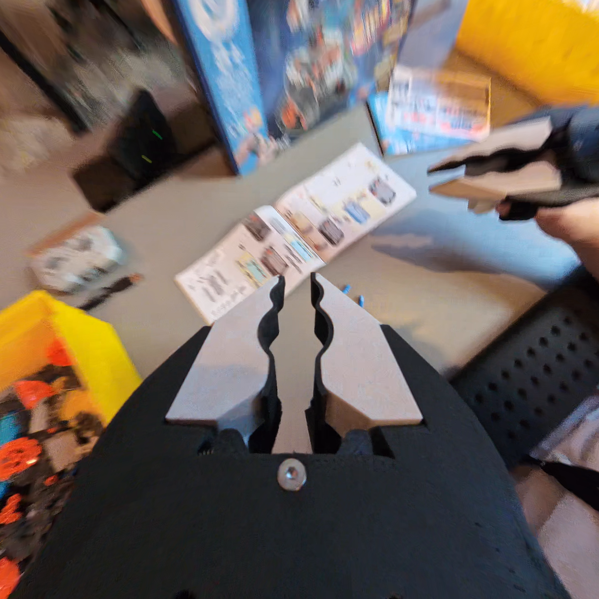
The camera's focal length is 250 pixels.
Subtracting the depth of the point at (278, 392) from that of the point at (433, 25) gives 16.8 cm.
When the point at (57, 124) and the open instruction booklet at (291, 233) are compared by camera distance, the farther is the point at (57, 124).
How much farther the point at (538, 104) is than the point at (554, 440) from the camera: 14.1 cm.
